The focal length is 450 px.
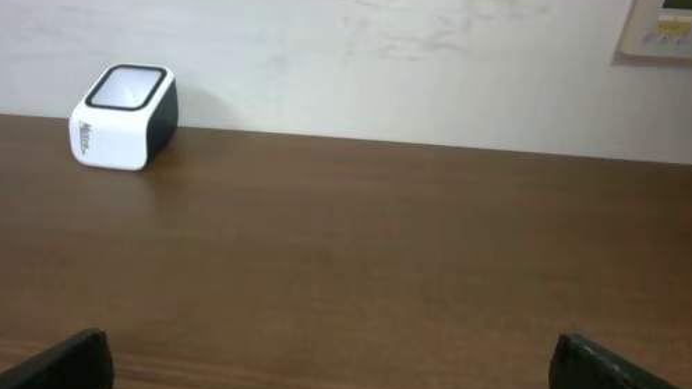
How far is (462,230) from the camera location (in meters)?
0.45

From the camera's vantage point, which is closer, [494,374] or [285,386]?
[285,386]

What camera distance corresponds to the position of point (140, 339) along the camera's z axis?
303 mm

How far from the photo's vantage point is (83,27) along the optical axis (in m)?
0.56

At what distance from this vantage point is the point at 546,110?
23.78 inches

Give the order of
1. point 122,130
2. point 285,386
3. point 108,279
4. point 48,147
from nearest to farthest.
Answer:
point 285,386
point 108,279
point 122,130
point 48,147

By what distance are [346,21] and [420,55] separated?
10.2 centimetres

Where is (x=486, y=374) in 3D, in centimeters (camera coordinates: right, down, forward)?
(9.3, 11.9, 30.4)

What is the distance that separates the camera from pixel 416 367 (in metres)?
0.30

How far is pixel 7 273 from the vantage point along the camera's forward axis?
13.67 inches

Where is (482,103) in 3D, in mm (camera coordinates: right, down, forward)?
(179, -120, 601)

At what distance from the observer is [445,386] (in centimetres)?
29.3

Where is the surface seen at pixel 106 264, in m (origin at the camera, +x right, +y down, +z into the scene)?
(-0.198, 0.058, 0.366)

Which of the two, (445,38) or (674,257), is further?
(445,38)

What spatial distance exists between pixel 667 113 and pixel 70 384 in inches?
28.20

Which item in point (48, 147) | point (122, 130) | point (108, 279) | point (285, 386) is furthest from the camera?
point (48, 147)

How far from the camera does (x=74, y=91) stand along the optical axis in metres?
0.60

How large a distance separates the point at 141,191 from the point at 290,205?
159 millimetres

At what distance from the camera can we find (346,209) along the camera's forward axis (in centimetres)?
46.8

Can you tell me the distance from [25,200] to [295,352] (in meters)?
0.33

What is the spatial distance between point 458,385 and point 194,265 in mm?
223

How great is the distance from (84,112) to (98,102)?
2.1 centimetres

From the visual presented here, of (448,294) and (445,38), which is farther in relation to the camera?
(445,38)
